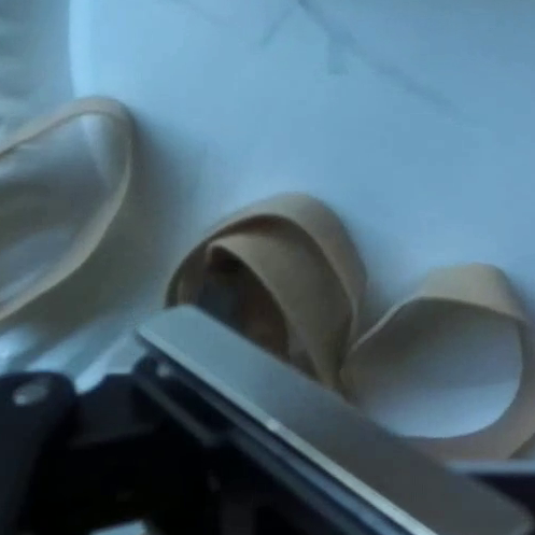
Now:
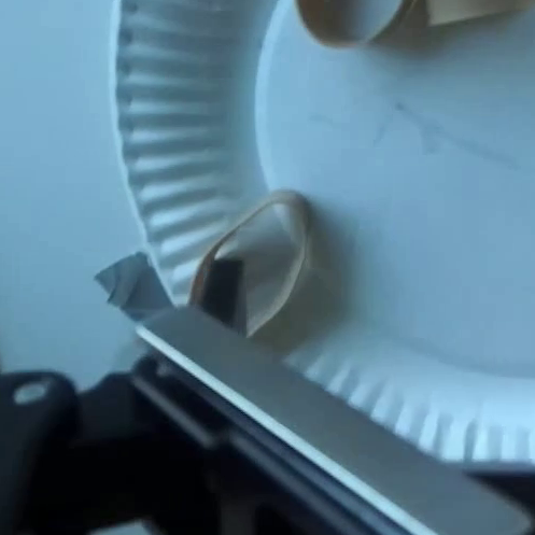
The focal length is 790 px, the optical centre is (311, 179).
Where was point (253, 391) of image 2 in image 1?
on the gripper
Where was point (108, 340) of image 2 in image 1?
out of view
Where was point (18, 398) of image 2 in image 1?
on the gripper
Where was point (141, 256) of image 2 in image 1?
out of view
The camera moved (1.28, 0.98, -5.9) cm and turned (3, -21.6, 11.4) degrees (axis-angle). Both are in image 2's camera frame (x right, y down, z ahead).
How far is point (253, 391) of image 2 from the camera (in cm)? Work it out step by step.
Same point in image 1: it moves with the camera, so can't triangulate
Depth by eye ≈ 9.9 cm
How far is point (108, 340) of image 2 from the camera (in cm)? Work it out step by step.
Same point in image 1: out of view, so can't triangulate
Depth by eye ≈ 30.8 cm
